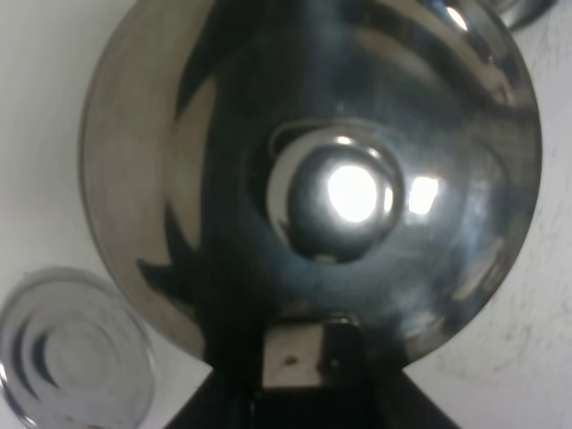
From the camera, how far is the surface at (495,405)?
Depth: 26.0cm.
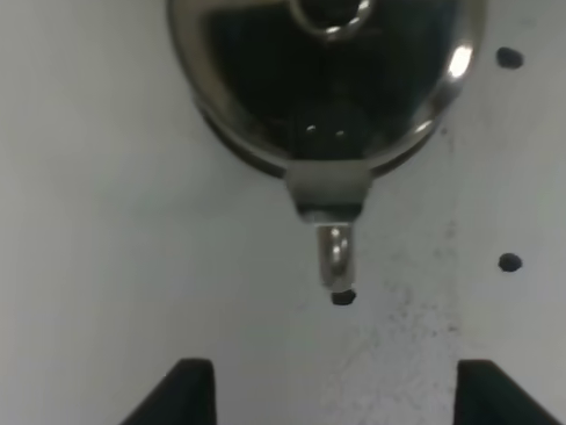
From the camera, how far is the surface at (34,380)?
Depth: 27.9cm.
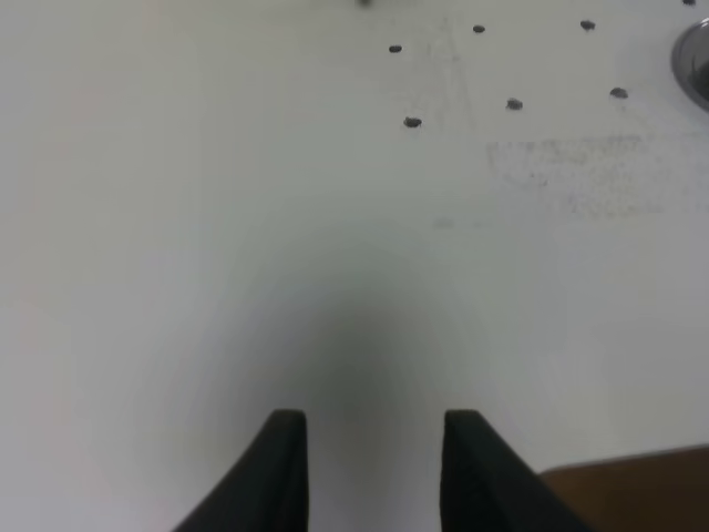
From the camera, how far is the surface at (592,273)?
Depth: 38.7cm.
